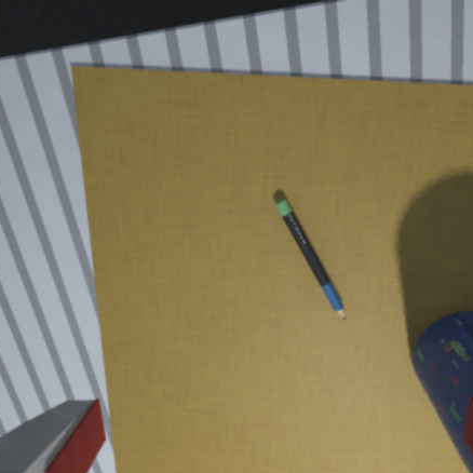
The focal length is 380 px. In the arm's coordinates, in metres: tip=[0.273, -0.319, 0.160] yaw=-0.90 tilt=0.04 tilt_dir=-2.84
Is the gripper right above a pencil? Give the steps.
Pencil: pixel (310, 256)
Spot straight below the gripper: (282, 239)
Offset right in the picture ≈ 0.019 m
Offset up in the picture ≈ -0.010 m
Picture right, in the arm's axes = (cos(yaw), sin(yaw)) = (cos(-0.90), sin(-0.90)) = (0.622, -0.783)
Picture up, in the arm's axes = (-sin(yaw), cos(yaw)) = (0.783, 0.622)
Move = offset right × picture right + offset up × picture up = 0.019 × (0.622, -0.783) + (-0.010) × (0.783, 0.622) = (0.004, -0.021) m
Target = tip + move = (0.273, -0.319) + (0.004, -0.021) = (0.277, -0.340) m
Distance to move = √(0.004² + (-0.021)²) = 0.021 m
Lined up (within 0.02 m)? 0.021 ≥ 0.02, so no
